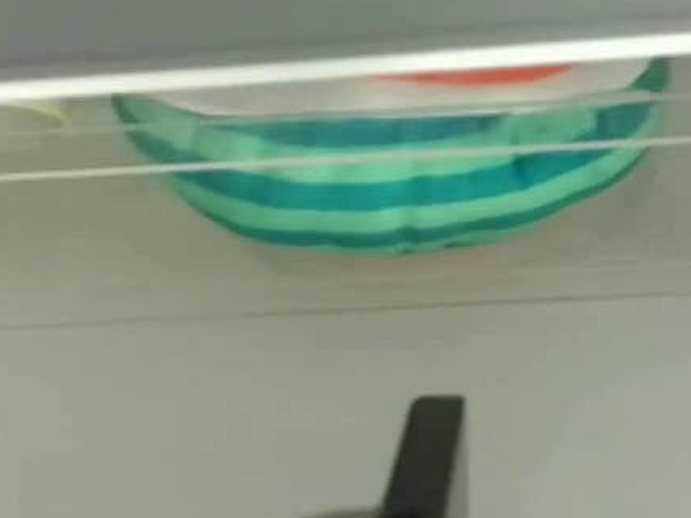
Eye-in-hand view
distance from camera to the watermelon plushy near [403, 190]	0.271 m
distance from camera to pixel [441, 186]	0.269 m
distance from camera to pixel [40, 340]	0.349 m
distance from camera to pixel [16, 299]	0.354 m
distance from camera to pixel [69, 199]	0.356 m
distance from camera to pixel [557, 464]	0.298 m
